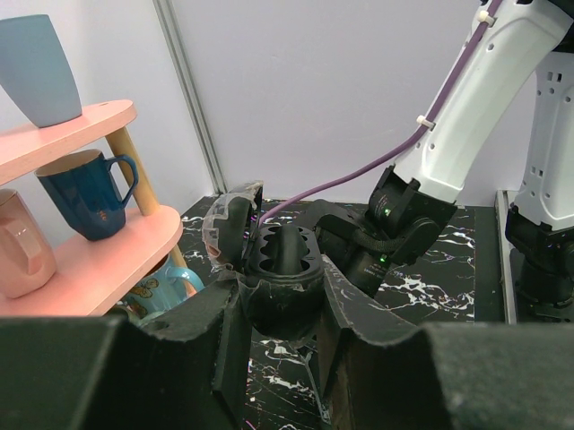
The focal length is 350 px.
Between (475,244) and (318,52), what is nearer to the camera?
(475,244)

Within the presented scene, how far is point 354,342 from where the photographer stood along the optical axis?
62 millimetres

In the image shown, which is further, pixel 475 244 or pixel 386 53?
pixel 386 53

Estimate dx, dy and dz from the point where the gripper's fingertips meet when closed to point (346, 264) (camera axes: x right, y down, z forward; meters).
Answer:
(0.065, 0.031, 0.229)

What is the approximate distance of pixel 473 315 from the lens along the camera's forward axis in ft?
1.645

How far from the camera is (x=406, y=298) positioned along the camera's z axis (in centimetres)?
55.2

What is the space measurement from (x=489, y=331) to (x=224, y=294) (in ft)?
0.242

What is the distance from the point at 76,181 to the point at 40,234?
75 millimetres

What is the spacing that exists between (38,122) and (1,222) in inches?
4.71

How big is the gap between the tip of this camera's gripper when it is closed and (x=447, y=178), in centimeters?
25.2

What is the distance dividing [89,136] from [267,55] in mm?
548

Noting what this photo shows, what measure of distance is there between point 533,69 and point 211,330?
1.163ft

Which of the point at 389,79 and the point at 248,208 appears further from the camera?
the point at 389,79

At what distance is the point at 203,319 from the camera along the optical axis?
0.257 ft

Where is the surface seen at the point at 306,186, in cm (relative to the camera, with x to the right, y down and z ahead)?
(4.8, -8.5, 94.9)

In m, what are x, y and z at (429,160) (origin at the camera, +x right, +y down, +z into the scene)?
(0.136, -0.056, 0.336)

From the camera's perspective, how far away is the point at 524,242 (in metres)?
0.445

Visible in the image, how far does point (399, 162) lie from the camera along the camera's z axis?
37.0 cm

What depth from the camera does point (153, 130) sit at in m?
0.842

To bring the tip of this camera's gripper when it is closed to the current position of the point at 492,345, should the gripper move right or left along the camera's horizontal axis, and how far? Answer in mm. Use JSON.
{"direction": "right", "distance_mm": 21}

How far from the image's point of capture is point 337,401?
7.5 cm

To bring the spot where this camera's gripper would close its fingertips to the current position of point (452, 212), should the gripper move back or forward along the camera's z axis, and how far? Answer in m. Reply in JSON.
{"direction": "forward", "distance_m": 0.202}

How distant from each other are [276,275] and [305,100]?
777 mm

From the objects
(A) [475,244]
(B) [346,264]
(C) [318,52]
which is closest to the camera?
(B) [346,264]

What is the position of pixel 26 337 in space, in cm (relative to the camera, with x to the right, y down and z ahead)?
(-2.5, 1.1, 3.3)

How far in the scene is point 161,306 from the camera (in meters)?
0.513

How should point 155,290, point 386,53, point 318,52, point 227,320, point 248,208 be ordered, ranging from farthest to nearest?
point 318,52, point 386,53, point 155,290, point 248,208, point 227,320
